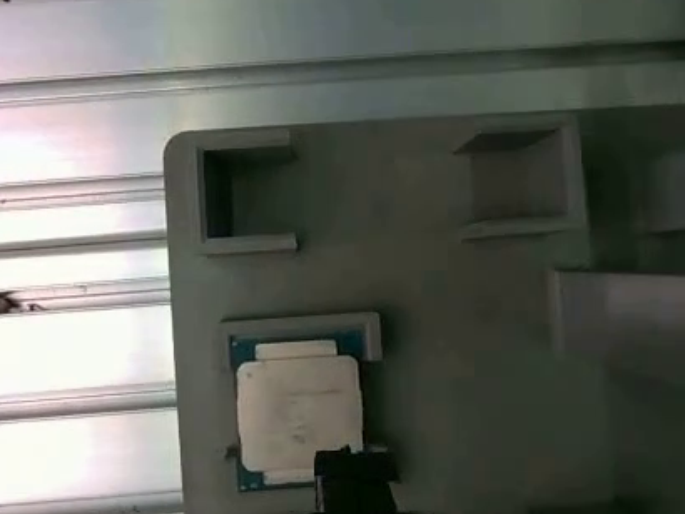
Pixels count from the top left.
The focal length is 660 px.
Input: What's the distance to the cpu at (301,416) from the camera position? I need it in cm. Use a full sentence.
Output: From the lens, the cpu at (301,416) is about 23.2 cm away.
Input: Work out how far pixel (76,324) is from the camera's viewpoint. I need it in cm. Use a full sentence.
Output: The camera is separated from pixel (76,324) by 24.6 cm.
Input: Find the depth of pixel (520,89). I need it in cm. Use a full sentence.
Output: Measured from the camera, pixel (520,89) is 25.8 cm away.
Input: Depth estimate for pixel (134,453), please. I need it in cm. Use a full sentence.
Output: The range from the camera to pixel (134,453) is 24.8 cm.
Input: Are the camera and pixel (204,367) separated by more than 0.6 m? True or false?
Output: false
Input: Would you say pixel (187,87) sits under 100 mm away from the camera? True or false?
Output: false
